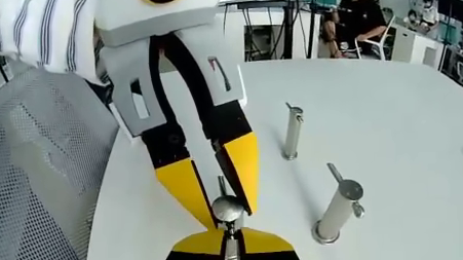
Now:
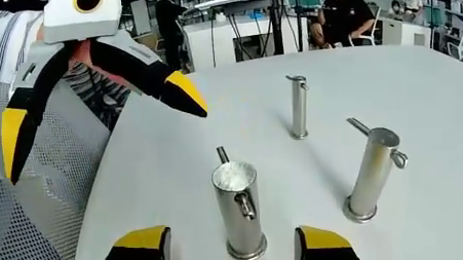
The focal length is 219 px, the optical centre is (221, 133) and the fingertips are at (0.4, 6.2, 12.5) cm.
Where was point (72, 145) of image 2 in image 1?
[76, 125]
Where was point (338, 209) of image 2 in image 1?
[307, 228]
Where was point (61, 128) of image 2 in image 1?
[63, 105]
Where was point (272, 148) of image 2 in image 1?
[263, 164]
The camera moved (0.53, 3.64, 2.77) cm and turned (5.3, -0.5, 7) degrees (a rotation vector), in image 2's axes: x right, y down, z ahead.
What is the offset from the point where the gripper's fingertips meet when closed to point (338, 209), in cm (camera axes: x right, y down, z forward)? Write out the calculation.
Match in image 1: (307, 228)
Lens distortion: too large to triangulate
Depth by eye ≈ 13.4 cm
Right of the camera ≈ 8.3 cm
Down from the camera ≈ 5.4 cm
Offset = (right, down, depth) − fingertips = (8.3, 5.4, 13.4) − (0.4, 6.2, 12.5) = (7.9, -0.8, 0.9) cm
Between the fingers? no
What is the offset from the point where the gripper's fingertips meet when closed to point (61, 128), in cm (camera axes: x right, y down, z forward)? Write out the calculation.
Match in image 1: (63, 105)
Lens distortion: too large to triangulate
Depth by eye ≈ 22.5 cm
Right of the camera ≈ -20.7 cm
Down from the camera ≈ -0.6 cm
Offset = (right, down, depth) − fingertips = (-20.7, -0.6, 22.5) − (0.4, 6.2, 12.5) = (-21.1, -6.8, 10.0) cm
Between the fingers? no
